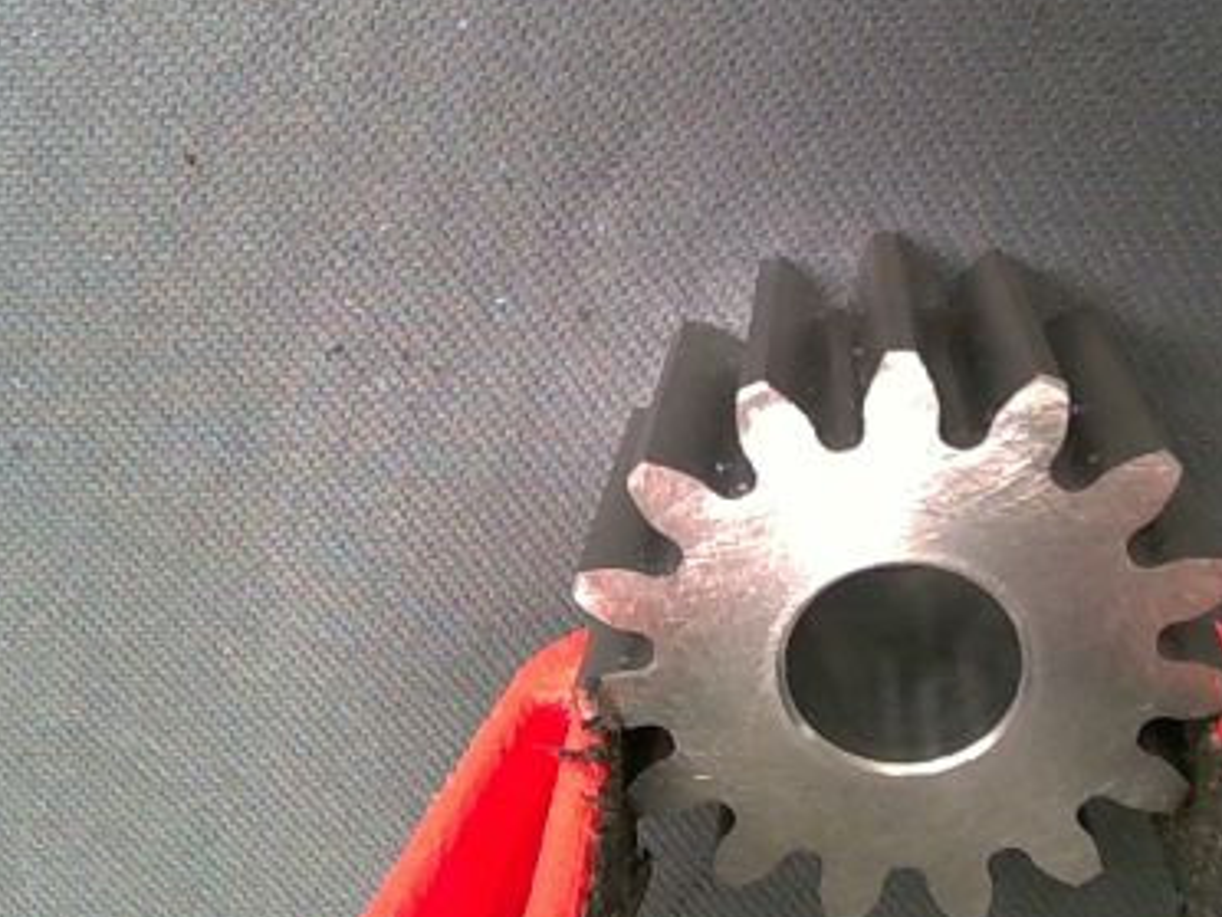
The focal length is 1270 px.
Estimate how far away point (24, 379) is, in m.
0.101
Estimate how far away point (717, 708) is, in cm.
8.0
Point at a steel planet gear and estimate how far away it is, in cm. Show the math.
Position in the image: (918, 655)
Edges: (814, 290), (988, 865)
Apparent span = sqrt((988 - 814)^2 + (865 - 290)^2) = 601 px
Real span: about 4.1 cm
Distance = focal length * real span / apparent span = 1270 * 4.1 / 601 = 8.7 cm
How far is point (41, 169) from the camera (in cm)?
9.5
